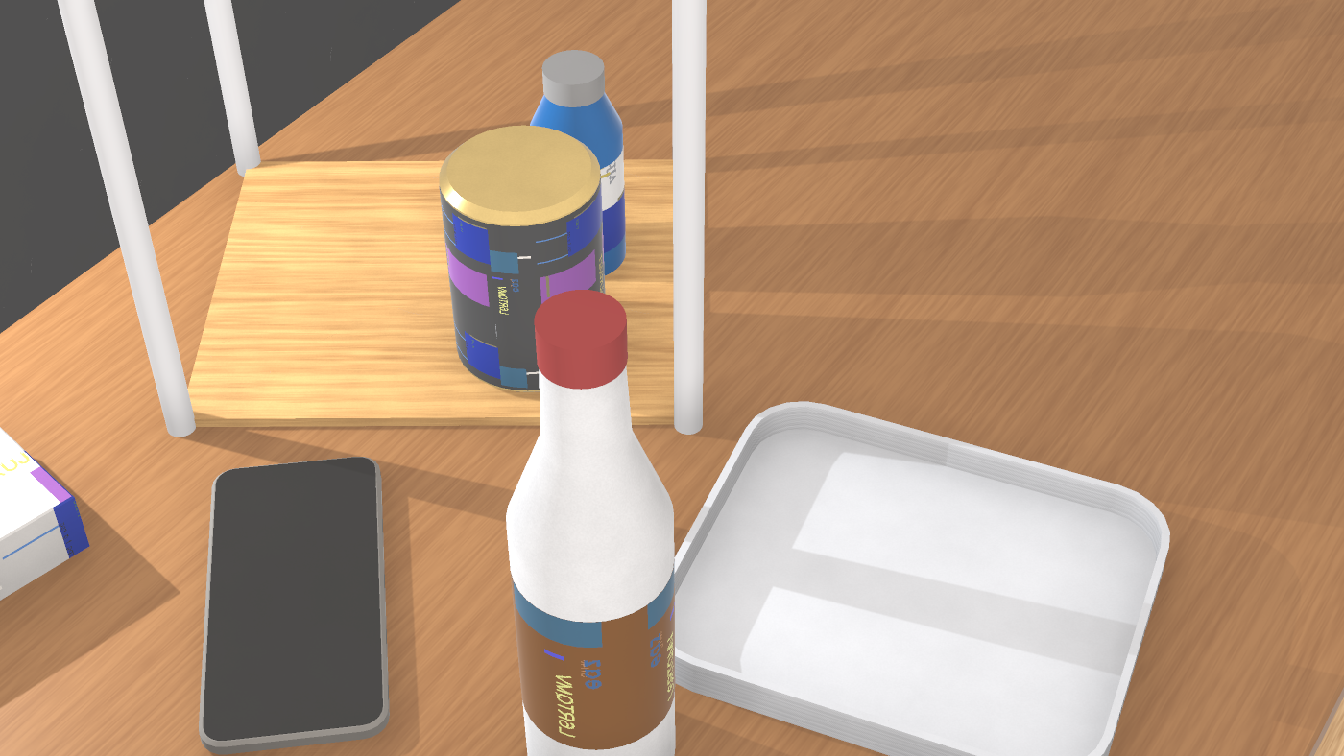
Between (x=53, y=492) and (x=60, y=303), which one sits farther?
(x=60, y=303)

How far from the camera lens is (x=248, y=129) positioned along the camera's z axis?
1.043 m

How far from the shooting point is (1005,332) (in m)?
0.965

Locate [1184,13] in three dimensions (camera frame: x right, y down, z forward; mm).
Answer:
(315, -224, 1181)

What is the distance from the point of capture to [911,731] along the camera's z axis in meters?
0.763

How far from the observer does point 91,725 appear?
2.587ft

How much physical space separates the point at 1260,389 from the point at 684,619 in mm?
317

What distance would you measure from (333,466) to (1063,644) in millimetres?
338

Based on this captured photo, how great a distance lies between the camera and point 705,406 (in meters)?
0.926

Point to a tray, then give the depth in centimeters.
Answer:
(915,590), 83.6 centimeters

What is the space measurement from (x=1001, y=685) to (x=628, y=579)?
0.681ft

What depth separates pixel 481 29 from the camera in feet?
3.845

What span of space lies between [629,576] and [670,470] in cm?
22.9

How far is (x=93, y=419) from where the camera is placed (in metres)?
0.921

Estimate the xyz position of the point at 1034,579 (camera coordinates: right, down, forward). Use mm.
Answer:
(159, 88, 840)

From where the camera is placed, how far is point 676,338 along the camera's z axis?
874 mm

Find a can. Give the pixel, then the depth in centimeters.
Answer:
(516, 242), 85.8 centimeters

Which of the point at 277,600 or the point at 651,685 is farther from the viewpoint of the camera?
the point at 277,600

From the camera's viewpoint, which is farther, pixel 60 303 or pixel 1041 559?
pixel 60 303
